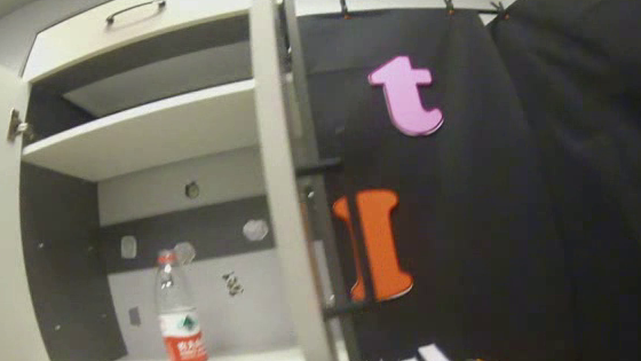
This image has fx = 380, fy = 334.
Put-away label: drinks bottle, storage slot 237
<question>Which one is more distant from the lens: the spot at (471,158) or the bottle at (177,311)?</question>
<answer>spot at (471,158)</answer>
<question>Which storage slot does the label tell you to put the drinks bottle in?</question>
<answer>The label says the drinks bottle goes in storage slot 237.</answer>
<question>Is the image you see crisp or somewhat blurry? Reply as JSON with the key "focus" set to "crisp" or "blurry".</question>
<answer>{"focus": "blurry"}</answer>
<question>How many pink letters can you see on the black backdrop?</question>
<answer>One</answer>
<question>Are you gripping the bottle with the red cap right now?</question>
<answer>No, it's in the cabinet</answer>
